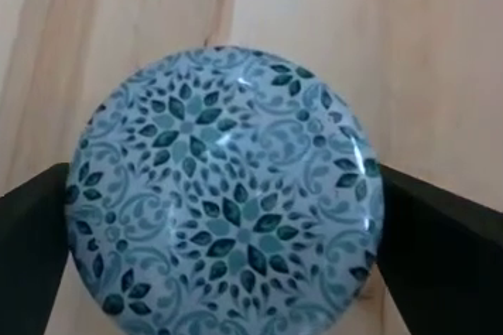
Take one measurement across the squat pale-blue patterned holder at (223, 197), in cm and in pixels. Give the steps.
Actual span ≈ 6.3 cm
Edges: (65, 206), (383, 206)
Span in the image = 383 - 65 = 318 px
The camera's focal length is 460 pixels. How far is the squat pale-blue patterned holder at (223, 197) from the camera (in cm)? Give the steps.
Depth = focal length · actual span / span in the image = 460 · 6.3 / 318 = 9.1 cm
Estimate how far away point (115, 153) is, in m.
0.098
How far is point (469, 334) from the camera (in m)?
0.072
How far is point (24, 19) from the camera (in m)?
0.155
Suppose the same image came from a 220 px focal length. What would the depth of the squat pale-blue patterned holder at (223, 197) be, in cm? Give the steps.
Depth = focal length · actual span / span in the image = 220 · 6.3 / 318 = 4.4 cm
